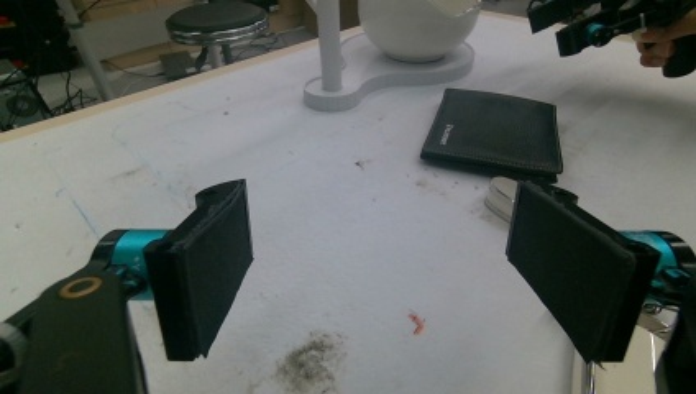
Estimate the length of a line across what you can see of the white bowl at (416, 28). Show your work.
True span ≈ 11.2 cm
Edges: (365, 31), (470, 31)
Span in pixels = 470 - 365 = 105 px
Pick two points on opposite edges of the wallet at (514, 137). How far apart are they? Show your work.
True span ≈ 9.5 cm
Edges: (434, 123), (559, 145)
Span in pixels = √((559 - 434)² + (145 - 123)²) = 127 px
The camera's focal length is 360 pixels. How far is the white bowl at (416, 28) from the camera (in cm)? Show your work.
Distance = focal length · true span / span in pixels = 360 · 11.2 / 105 = 38.4 cm
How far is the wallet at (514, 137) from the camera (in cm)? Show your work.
Distance = focal length · true span / span in pixels = 360 · 9.5 / 127 = 26.9 cm
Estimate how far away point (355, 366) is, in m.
0.16
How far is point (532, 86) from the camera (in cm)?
38.8
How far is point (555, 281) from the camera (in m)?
0.09
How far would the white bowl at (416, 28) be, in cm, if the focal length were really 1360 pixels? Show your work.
Distance = focal length · true span / span in pixels = 1360 · 11.2 / 105 = 145.1 cm
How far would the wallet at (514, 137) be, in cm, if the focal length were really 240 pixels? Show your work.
Distance = focal length · true span / span in pixels = 240 · 9.5 / 127 = 18.0 cm
